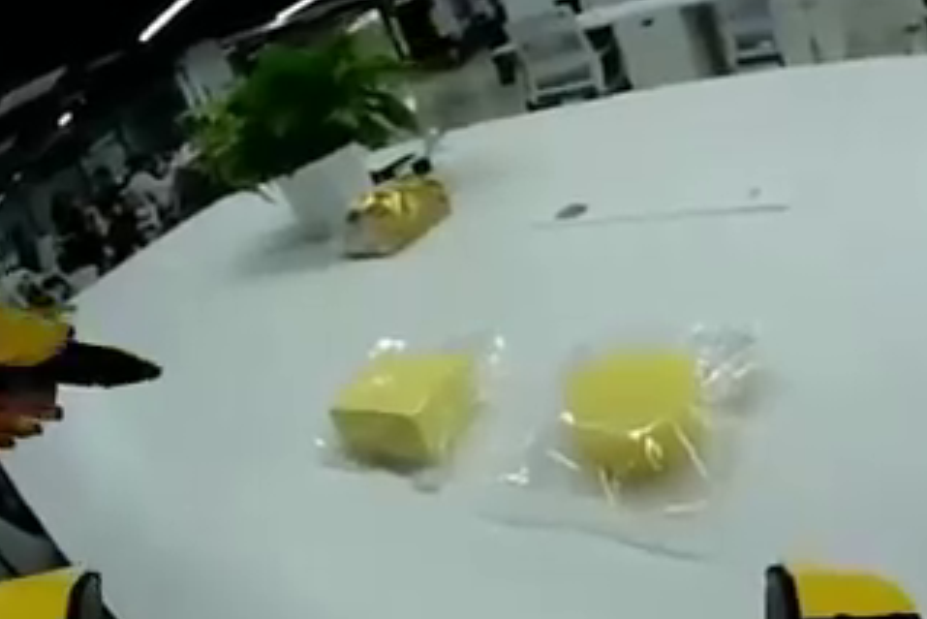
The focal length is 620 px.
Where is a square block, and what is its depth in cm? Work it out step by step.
Pixel: (405, 405)
Endpoints: (332, 411), (475, 411)
Size in pixels = 475 − 332 = 143 px
Real size ≈ 9.9 cm
Distance = focal length × real size ÷ size in pixels = 620 × 9.9 ÷ 143 = 42.9 cm
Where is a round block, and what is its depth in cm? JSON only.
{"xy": [632, 411], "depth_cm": 30.9}
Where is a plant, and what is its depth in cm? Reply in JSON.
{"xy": [306, 123], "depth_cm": 89.7}
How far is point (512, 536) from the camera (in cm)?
31.5
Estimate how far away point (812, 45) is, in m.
2.224
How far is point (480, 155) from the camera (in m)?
1.118
